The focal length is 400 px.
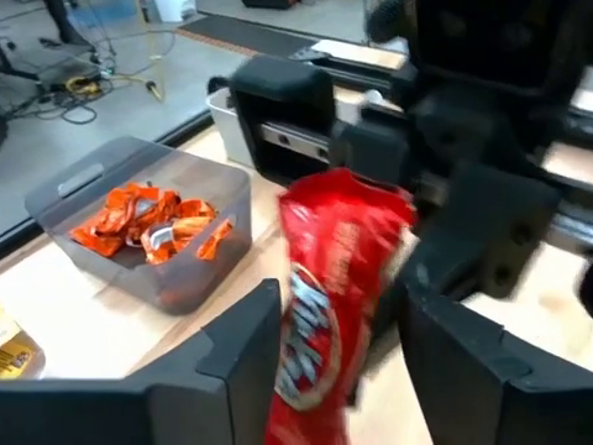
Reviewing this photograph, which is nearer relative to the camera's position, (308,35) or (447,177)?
(447,177)

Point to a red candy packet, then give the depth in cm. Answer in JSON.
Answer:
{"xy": [340, 291], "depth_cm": 9.7}

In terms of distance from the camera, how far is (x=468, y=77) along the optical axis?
0.135 m

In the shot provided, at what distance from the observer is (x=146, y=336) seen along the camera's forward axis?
1.182ft

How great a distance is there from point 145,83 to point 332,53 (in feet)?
8.189

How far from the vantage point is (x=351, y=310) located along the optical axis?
0.319 ft

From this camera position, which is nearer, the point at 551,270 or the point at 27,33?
the point at 551,270

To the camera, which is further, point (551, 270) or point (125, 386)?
point (551, 270)

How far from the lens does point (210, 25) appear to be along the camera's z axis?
150.68 inches

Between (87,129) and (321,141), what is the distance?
264.5cm

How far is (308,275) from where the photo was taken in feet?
0.323

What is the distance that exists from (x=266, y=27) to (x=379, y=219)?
401.4cm

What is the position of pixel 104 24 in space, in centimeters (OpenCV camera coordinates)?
(-171.4, -176.9, 358.8)

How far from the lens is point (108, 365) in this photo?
1.123ft

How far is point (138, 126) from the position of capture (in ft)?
7.953

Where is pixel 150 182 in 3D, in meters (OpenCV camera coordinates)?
(-0.180, -0.049, 0.495)

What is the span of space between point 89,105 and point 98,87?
10.91 inches

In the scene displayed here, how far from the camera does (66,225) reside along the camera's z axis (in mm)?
425
